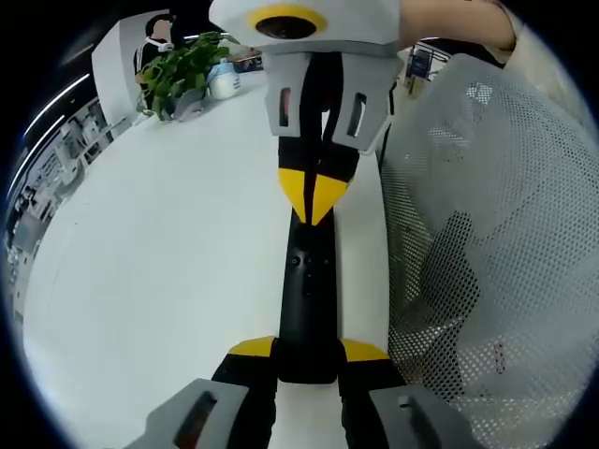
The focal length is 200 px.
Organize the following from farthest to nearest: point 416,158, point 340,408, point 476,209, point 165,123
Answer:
point 165,123 > point 416,158 > point 476,209 > point 340,408

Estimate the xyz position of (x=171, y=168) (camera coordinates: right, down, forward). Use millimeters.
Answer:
(-228, -119, 252)

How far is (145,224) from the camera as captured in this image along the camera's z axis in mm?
187

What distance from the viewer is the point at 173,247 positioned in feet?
0.555

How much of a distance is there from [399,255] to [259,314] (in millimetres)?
133

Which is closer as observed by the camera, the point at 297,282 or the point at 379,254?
the point at 297,282

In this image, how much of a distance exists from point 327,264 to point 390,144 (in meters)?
0.212

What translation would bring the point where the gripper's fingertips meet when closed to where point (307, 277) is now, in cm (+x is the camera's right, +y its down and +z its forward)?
(0.1, -2.4, 1.6)

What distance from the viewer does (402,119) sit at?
221 mm

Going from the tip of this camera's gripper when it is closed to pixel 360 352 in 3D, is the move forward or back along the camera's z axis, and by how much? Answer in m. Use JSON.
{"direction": "back", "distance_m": 0.040}

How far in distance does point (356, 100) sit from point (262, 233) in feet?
0.443

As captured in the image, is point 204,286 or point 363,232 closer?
point 204,286

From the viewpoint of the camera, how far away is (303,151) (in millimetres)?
120

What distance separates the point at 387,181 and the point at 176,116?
1.908ft

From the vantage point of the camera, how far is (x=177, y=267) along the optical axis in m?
0.157

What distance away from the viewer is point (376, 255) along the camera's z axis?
163mm

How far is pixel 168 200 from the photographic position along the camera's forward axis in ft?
0.685

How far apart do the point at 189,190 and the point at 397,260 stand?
25.7 cm

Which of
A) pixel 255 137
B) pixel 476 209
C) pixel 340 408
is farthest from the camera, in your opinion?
pixel 255 137

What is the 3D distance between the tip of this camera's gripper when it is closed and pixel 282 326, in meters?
0.019

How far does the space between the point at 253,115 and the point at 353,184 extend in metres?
0.309

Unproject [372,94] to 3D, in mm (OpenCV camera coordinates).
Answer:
(35, -81, 83)

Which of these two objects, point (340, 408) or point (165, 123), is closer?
point (340, 408)

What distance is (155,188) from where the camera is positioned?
0.741 feet

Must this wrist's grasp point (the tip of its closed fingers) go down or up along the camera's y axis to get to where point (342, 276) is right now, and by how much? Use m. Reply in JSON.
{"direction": "up", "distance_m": 0.022}

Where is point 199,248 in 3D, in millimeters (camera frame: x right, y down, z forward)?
(-106, 7, 169)

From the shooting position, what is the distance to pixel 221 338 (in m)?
0.125
